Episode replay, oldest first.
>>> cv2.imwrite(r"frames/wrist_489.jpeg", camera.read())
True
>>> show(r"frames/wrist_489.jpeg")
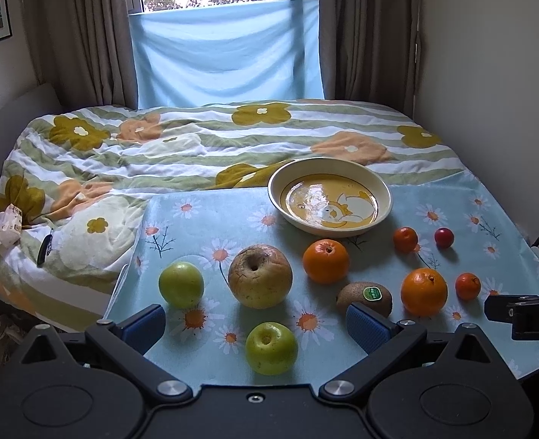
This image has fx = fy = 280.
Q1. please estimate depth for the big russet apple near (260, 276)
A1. 0.287 m

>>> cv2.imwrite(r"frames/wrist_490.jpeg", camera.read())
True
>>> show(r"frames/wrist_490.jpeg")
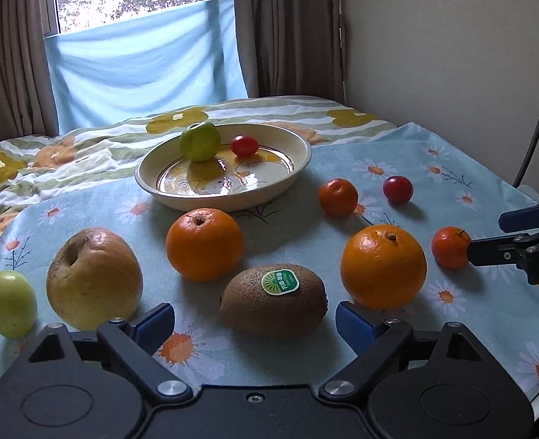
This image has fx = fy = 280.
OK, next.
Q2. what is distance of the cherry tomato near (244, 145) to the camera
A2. 0.347 m

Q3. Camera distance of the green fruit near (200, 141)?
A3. 0.327 m

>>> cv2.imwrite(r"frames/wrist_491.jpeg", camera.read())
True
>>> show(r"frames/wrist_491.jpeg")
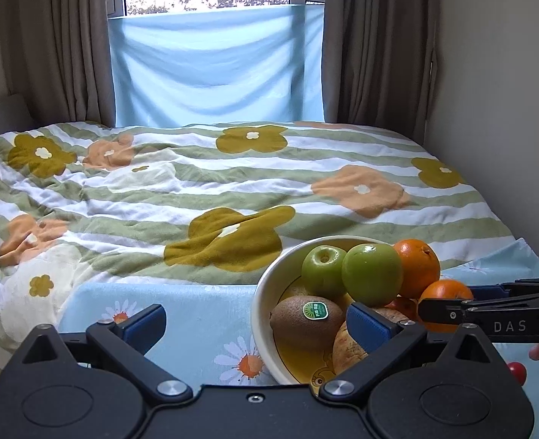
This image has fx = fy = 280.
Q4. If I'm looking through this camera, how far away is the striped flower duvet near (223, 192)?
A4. 0.791 m

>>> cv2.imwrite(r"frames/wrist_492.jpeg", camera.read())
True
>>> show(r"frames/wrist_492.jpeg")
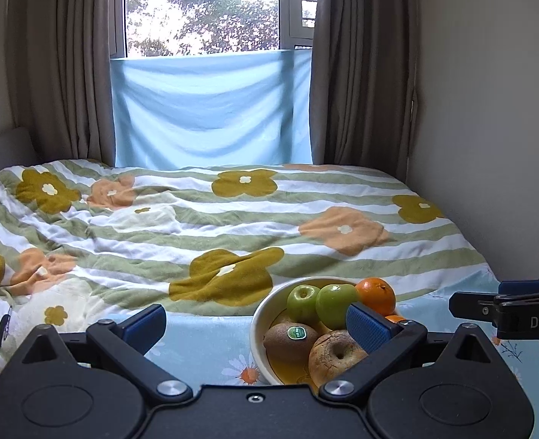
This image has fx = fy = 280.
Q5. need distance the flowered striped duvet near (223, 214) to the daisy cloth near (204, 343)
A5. 0.655 m

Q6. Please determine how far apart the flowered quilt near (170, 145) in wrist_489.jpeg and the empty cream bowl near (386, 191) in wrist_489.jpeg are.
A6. 0.890 m

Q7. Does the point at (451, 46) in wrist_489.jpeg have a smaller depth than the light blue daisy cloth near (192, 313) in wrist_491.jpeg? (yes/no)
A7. no

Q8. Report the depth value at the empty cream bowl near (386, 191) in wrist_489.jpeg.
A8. 0.441 m

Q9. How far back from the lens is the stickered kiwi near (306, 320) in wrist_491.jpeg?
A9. 0.220 m

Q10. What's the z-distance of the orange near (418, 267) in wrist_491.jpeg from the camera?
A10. 0.230 m

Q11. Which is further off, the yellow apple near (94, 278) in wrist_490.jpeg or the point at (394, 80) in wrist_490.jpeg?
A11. the point at (394, 80) in wrist_490.jpeg

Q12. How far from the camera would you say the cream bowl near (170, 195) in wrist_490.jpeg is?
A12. 0.241 m

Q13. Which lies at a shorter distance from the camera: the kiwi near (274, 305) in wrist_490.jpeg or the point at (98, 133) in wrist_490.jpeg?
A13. the kiwi near (274, 305) in wrist_490.jpeg

